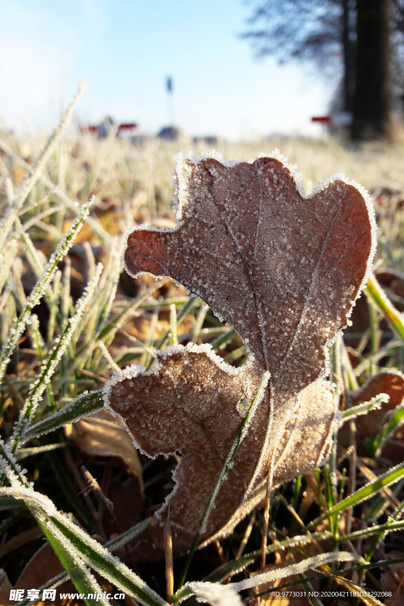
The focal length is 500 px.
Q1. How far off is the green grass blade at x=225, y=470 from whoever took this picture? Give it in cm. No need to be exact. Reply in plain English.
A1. Roughly 11 centimeters from the viewpoint.

